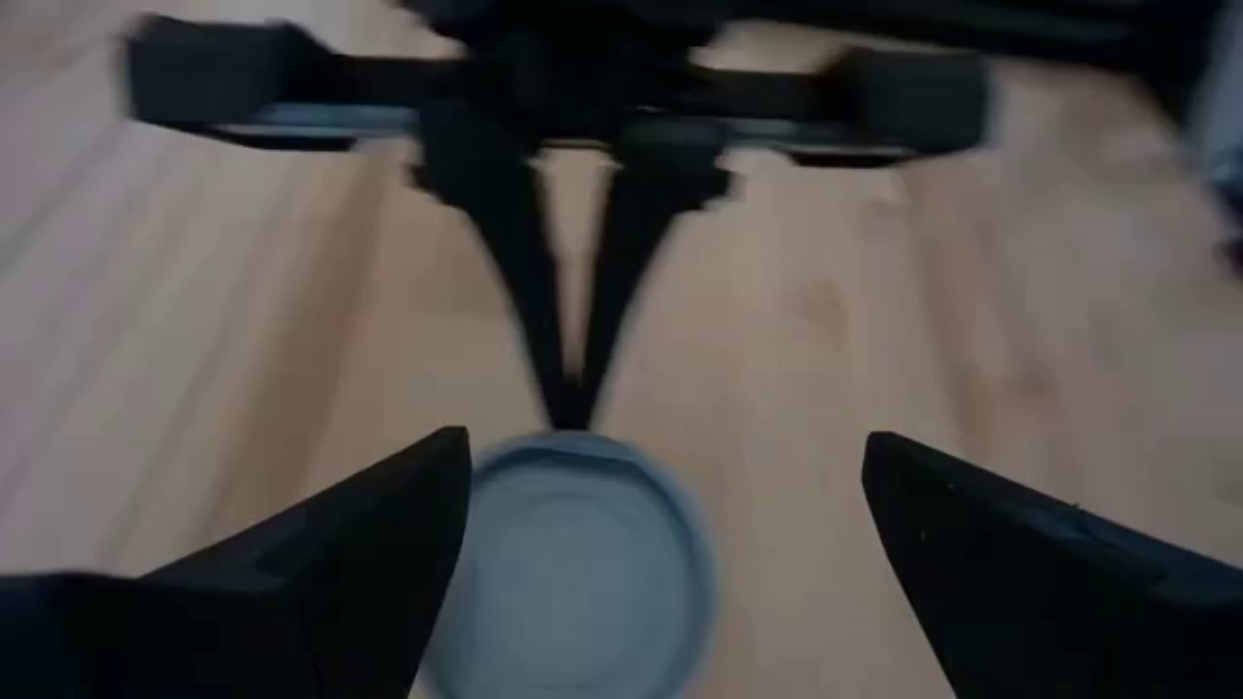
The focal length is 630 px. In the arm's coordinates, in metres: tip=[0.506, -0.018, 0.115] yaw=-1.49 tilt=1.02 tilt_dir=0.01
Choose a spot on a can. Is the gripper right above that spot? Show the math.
Can: at (573, 565)
Going straight down, the gripper lands at: (655, 546)
Offset right in the picture ≈ -0.018 m
Offset up in the picture ≈ -0.004 m
Picture right, in the arm's axes = (cos(yaw), sin(yaw)) = (cos(-1.49), sin(-1.49)) = (0.081, -0.997)
Picture up, in the arm's axes = (-sin(yaw), cos(yaw)) = (0.997, 0.081)
Move = offset right × picture right + offset up × picture up = -0.018 × (0.081, -0.997) + (-0.004) × (0.997, 0.081) = (-0.005, 0.018) m
Target = tip + move = (0.506, -0.018) + (-0.005, 0.018) = (0.501, 0.000) m
Length of the move = √((-0.005)² + 0.018²) = 0.019 m
Lined up (within 0.02 m)? 0.019 < 0.02, so yes
